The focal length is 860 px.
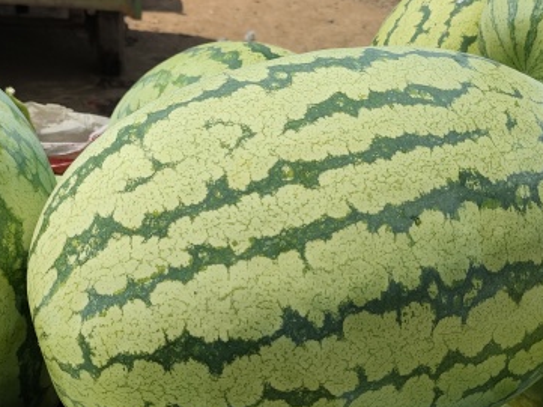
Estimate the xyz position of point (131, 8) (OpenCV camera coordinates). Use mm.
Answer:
(-1131, -1578, 7137)

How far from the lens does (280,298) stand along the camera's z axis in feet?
3.87

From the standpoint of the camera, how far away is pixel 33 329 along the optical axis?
1.50m

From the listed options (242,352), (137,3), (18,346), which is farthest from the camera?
(137,3)

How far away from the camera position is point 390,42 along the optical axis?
245cm

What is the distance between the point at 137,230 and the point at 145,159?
122 mm

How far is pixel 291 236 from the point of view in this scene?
1.20 m

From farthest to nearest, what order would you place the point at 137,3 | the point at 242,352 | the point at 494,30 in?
1. the point at 137,3
2. the point at 494,30
3. the point at 242,352

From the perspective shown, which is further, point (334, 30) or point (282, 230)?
point (334, 30)

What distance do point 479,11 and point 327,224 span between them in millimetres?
1270

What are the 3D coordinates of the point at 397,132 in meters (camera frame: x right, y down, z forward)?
(0.19, -0.10, 1.28)

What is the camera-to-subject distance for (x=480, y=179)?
1257 millimetres

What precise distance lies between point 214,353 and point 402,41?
1.43 m

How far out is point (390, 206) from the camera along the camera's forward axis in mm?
1217

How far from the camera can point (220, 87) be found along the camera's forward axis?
1393 millimetres

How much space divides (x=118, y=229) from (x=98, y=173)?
136 mm

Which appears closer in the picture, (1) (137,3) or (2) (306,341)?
(2) (306,341)

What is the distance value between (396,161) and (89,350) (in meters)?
0.52

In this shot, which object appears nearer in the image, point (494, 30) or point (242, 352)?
point (242, 352)

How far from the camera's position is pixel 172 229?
1.22m

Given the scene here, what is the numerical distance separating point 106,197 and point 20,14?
708 centimetres

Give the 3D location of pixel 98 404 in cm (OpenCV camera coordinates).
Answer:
(-26, 30, 127)

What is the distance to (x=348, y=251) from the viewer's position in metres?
1.19
